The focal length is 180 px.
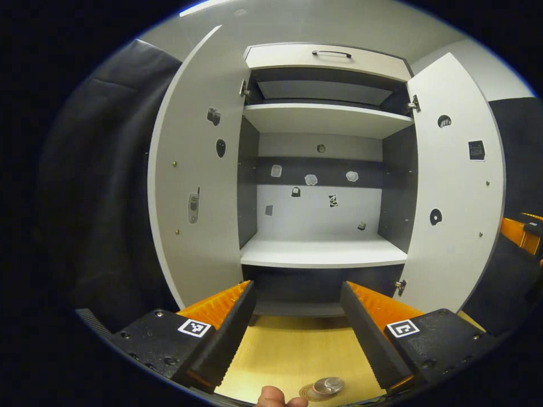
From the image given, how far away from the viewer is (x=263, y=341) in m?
0.388

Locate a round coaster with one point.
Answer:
[310,392]

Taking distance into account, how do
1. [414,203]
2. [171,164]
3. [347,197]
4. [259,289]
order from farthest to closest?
[347,197], [259,289], [414,203], [171,164]

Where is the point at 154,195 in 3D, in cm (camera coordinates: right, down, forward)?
(-13.3, -1.1, 17.4)

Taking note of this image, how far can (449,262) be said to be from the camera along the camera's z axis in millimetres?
188

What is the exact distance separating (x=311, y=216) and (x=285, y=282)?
286 mm

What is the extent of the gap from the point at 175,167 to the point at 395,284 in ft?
1.855

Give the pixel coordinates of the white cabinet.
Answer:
[324, 251]

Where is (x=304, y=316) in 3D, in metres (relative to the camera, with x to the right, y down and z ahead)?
(0.072, 0.339, 0.386)

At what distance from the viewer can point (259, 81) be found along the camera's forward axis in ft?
1.548

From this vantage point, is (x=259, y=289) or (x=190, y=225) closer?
(x=190, y=225)

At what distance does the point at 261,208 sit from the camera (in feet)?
2.236

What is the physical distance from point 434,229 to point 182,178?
46.0 centimetres

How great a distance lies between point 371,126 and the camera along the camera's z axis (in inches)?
17.90

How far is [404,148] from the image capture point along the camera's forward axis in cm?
40.5

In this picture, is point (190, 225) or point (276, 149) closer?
point (190, 225)

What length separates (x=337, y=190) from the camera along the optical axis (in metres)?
0.623

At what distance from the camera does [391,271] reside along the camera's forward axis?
40.9cm

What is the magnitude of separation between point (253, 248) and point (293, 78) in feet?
1.983
